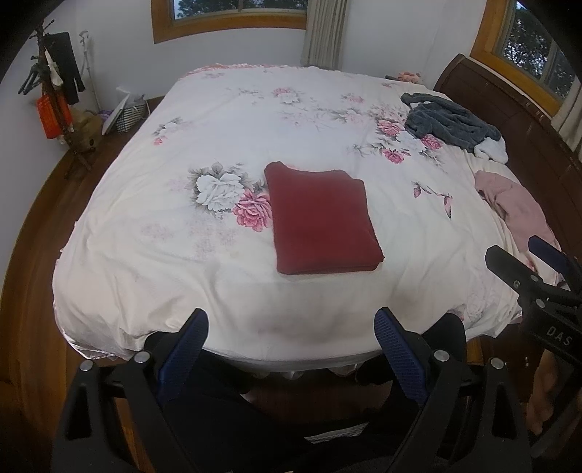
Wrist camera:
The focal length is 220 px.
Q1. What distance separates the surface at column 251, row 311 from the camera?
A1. ~41.0 cm.

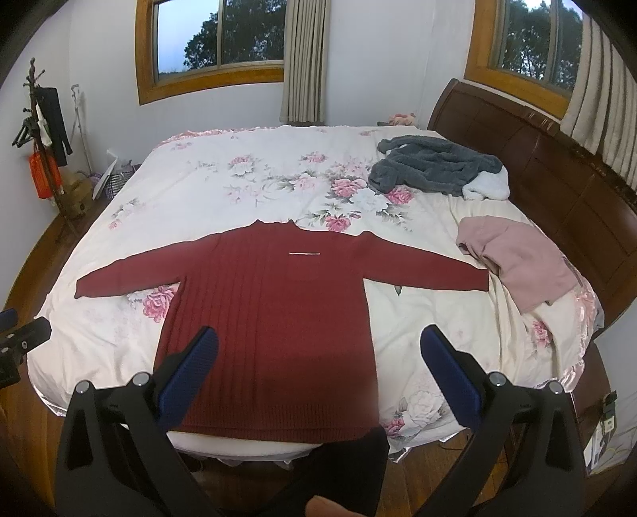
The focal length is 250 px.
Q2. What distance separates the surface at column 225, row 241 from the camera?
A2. ~69.6 cm.

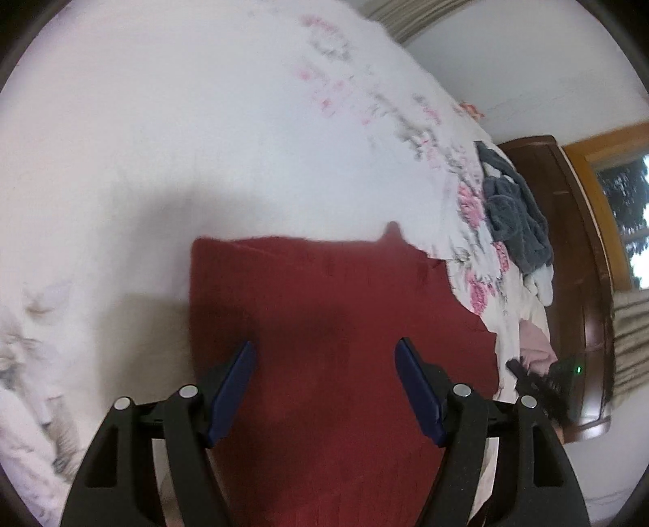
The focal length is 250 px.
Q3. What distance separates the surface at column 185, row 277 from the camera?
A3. ~12.6 cm.

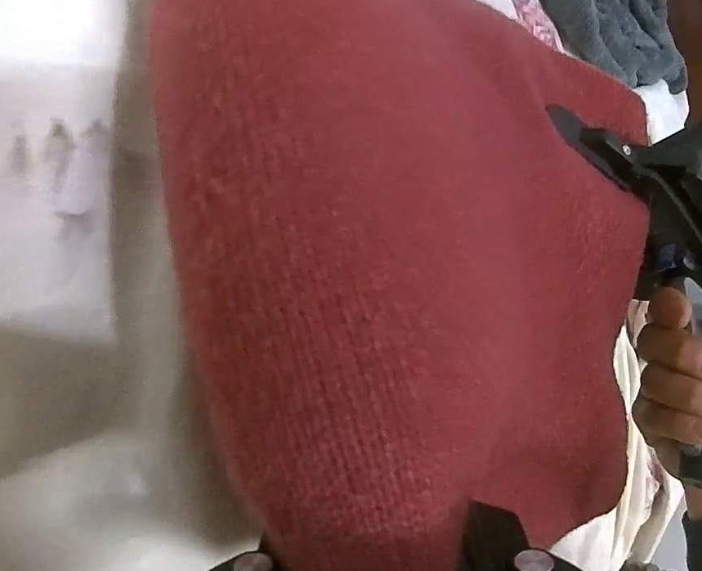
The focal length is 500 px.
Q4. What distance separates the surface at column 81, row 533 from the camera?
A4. ~11.8 cm.

